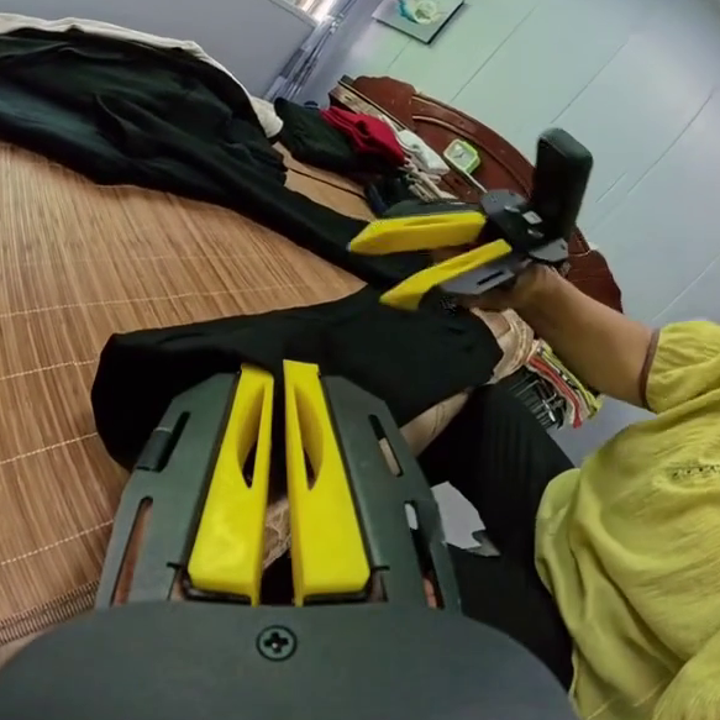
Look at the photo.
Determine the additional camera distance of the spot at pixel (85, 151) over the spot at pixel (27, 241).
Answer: 12.4 centimeters.
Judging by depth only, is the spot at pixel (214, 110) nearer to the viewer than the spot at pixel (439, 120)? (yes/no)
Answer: yes
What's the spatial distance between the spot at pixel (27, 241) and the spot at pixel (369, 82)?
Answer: That's roughly 314.2 centimeters.
